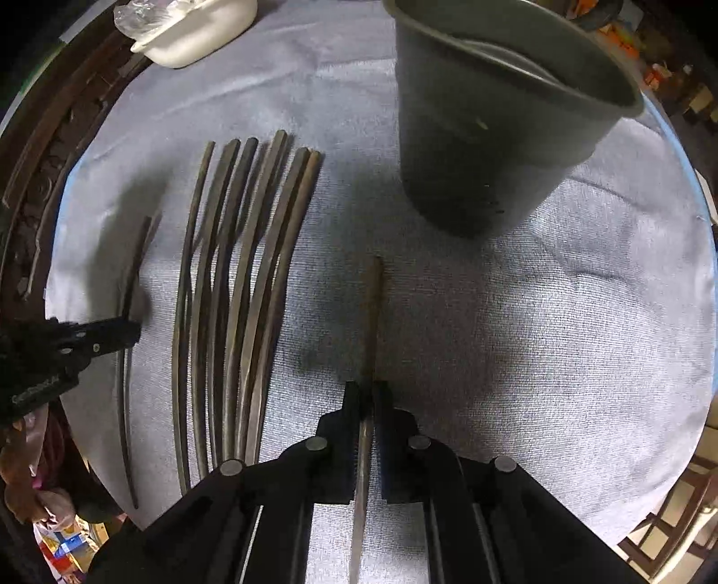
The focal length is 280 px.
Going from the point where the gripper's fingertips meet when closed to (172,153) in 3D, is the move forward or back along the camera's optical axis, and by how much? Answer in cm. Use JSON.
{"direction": "forward", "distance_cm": 3.1}

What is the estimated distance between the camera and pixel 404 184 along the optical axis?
0.130 m

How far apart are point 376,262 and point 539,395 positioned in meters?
0.109

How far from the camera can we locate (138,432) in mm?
146

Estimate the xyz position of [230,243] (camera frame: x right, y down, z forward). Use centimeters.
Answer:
(-7.5, -4.2, 14.0)

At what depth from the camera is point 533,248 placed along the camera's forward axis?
12.2cm

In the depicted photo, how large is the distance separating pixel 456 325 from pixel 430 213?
0.179 feet

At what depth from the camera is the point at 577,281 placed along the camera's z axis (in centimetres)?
11.5

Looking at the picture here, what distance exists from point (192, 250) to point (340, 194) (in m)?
0.098

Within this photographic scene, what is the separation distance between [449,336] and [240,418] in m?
0.118

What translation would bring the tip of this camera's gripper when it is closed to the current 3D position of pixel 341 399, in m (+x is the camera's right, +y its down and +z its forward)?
(-0.012, 0.004, 0.001)

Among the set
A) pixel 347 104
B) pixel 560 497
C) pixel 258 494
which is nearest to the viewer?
pixel 258 494

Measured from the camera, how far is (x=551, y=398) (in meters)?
0.117

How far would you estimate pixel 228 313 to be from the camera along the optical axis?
140mm

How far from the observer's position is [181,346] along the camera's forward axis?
142 mm

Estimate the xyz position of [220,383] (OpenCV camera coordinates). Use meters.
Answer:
(-0.082, 0.038, 0.139)

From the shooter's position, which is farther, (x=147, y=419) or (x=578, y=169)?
(x=147, y=419)

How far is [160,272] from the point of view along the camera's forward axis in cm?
14.9

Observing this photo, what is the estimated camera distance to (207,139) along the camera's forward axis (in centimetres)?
15.6

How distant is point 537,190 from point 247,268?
13.8 centimetres

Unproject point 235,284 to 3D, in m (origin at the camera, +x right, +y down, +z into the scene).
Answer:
(-0.068, -0.017, 0.135)

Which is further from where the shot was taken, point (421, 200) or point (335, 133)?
point (335, 133)

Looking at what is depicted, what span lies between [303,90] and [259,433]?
231 mm

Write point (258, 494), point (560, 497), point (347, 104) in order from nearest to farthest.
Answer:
point (258, 494)
point (560, 497)
point (347, 104)

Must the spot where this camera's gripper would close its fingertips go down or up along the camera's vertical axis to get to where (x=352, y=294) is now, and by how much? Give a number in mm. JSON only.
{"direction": "up", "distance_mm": 47}

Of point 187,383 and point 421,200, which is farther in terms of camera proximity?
point 187,383

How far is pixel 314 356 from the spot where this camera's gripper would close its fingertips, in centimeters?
3.1
